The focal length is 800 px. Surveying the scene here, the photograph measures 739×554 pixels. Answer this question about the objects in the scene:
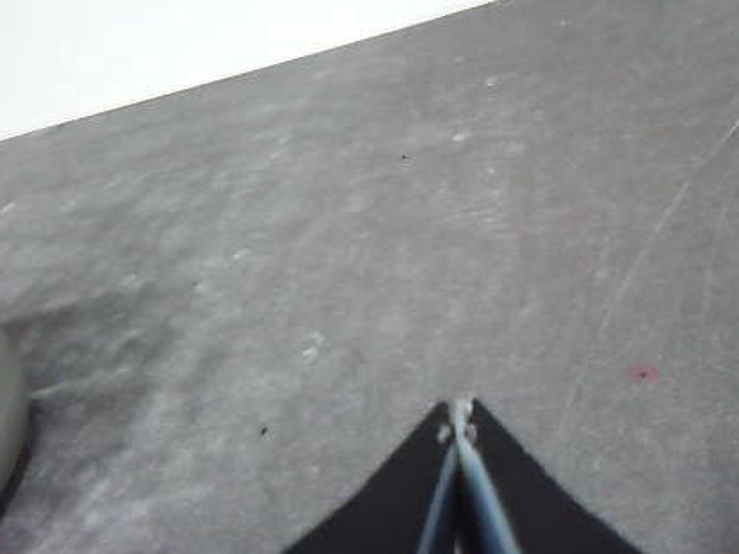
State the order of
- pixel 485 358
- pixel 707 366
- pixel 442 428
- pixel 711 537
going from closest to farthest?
pixel 442 428 → pixel 711 537 → pixel 707 366 → pixel 485 358

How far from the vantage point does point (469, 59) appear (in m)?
0.62

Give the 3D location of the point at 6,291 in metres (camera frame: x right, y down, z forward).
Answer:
(-0.239, 0.009, 0.565)

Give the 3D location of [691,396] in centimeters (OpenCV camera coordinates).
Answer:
(11.2, 4.2, 27.1)

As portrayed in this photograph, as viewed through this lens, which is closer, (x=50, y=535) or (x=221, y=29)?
(x=50, y=535)

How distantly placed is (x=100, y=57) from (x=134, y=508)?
0.62 meters

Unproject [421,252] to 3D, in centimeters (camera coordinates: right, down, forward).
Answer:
(2.7, -1.3, 41.7)

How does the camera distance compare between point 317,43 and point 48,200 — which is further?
point 317,43

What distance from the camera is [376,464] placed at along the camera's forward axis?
305 mm

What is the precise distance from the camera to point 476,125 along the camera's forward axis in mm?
521

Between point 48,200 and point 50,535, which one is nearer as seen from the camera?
point 50,535

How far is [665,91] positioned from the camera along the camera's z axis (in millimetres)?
464

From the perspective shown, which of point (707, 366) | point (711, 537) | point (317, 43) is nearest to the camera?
point (711, 537)

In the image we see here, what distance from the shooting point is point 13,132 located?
0.91m

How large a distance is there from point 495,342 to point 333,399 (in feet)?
0.24

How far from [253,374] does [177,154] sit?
34.8 centimetres

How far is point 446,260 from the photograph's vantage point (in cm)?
40.0

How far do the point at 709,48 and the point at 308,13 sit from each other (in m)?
0.41

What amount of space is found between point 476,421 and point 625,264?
0.24m

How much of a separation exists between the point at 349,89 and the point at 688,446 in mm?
476

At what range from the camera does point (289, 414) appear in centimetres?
34.8

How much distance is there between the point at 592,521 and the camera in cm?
8.9

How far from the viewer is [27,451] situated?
0.40 m
